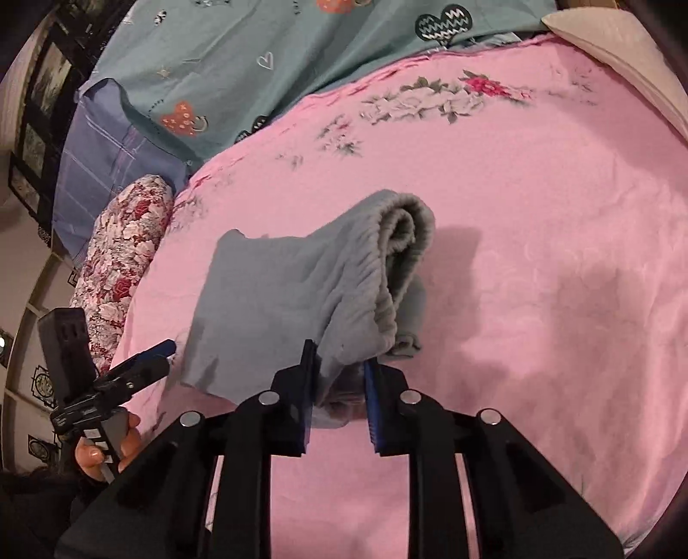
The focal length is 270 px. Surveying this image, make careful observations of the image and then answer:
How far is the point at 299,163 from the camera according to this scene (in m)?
0.400

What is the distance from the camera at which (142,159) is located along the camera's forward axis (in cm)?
66.2

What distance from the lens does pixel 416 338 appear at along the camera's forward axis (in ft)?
0.500

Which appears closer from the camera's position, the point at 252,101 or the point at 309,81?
the point at 309,81

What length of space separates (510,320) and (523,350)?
0.020 metres

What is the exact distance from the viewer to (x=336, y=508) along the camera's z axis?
11.2 cm

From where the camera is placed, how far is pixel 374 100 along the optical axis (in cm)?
39.2

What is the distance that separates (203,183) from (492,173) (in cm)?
76.3

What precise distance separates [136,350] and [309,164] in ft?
1.591

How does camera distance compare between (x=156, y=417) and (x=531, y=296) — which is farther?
(x=156, y=417)

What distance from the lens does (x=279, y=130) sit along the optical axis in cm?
53.9

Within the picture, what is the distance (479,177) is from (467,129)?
0.315 feet

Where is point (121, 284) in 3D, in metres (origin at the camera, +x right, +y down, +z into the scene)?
(-0.613, 0.011, 0.551)

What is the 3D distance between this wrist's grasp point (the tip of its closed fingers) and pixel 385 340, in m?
0.042

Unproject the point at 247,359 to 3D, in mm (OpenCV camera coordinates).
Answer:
(-72, 62, 191)

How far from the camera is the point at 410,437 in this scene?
0.062 meters

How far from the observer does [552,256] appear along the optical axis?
136mm

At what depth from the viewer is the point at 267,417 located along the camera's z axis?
69 millimetres

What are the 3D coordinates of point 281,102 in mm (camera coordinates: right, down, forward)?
(-148, -444, 543)

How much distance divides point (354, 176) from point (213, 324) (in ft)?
0.742

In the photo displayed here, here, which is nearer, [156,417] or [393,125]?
[156,417]

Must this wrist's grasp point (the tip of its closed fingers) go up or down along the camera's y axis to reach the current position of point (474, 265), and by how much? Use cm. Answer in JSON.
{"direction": "up", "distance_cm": 4.7}

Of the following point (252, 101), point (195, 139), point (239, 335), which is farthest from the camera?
point (195, 139)

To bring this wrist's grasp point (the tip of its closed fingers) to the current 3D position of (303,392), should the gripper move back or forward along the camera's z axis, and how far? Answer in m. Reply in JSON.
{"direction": "back", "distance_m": 0.046}

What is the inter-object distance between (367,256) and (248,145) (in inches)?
25.24

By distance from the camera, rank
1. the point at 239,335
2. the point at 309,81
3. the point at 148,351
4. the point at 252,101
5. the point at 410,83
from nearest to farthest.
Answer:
the point at 239,335
the point at 148,351
the point at 410,83
the point at 309,81
the point at 252,101

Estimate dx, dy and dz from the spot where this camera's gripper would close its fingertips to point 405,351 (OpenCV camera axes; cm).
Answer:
(3.8, 0.5, 2.2)
